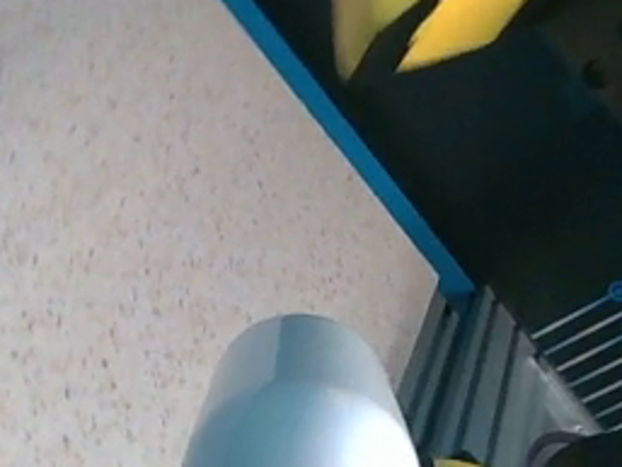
Q1. is the camera less than 160 centimetres away from the surface at <199, 35>
a: No
b: Yes
A1. b

Q2. What is the distance between the camera and the surface at <620, 293>?
a: 76.9 centimetres
b: 122.2 centimetres
A2. a

Q3. Is the surface at <98, 143> nearer to the point the photo was taken from than the surface at <13, 204>?
a: Yes
b: No
A3. b

Q4. What's the camera depth reading for the surface at <173, 214>?
a: 112.6 centimetres
b: 51.8 centimetres
c: 533.0 centimetres
d: 245.0 centimetres
A4. b

Q5. Could you tell me how far apart the surface at <13, 204> and the surface at <620, 293> really are?
a: 51.8 centimetres
b: 204.9 centimetres
c: 103.0 centimetres
A5. a

Q6. how far away is the surface at <98, 143> from the surface at <359, 39>
a: 11.0 centimetres
b: 36.9 centimetres
c: 20.1 centimetres
A6. b

